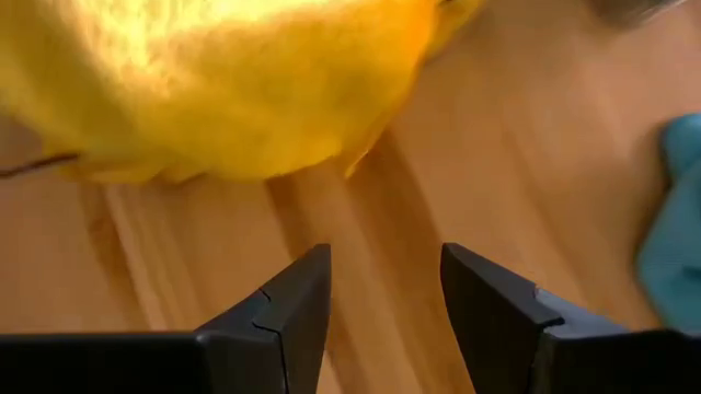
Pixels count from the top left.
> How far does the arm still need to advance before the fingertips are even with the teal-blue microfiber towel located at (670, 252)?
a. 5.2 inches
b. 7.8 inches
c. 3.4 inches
c
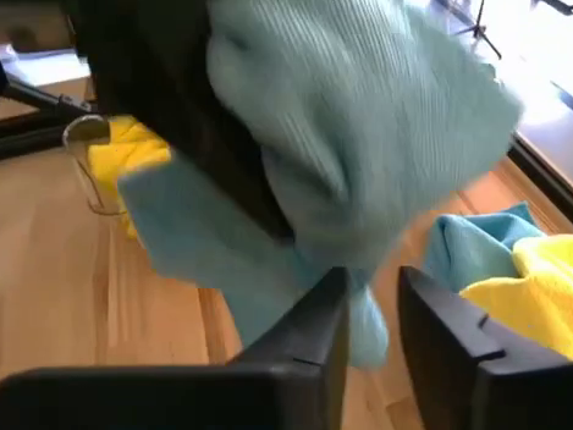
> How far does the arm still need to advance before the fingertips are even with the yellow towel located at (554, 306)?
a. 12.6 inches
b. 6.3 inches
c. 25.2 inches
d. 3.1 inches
b
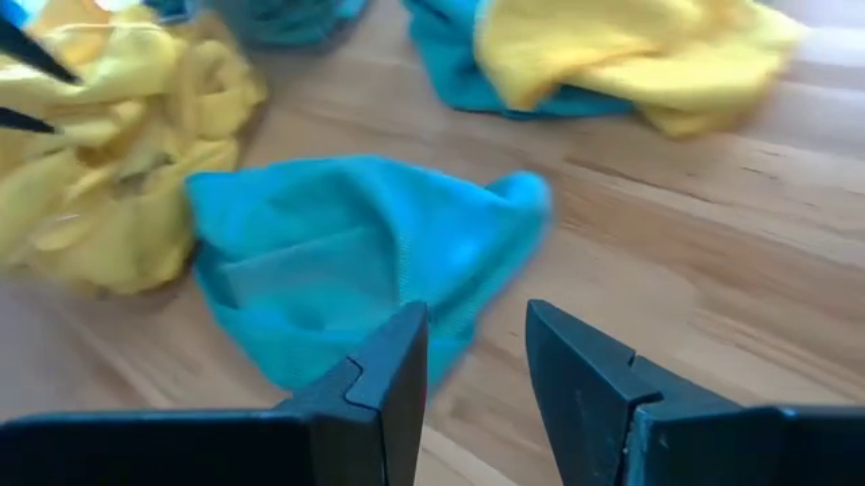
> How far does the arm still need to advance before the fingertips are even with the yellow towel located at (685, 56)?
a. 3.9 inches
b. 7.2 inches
b
